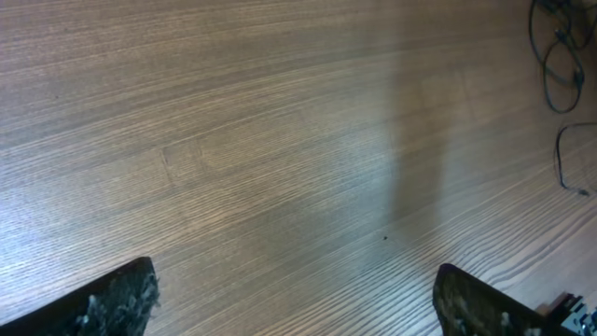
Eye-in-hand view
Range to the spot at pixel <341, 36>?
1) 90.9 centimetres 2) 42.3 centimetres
2
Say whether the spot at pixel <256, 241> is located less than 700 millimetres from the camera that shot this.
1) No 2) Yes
2
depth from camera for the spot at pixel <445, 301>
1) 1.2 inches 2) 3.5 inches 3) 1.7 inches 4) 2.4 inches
2
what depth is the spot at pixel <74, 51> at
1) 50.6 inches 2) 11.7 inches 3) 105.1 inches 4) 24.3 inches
2
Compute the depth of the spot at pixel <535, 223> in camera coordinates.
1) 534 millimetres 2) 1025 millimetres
1
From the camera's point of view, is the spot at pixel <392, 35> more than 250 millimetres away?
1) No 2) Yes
2
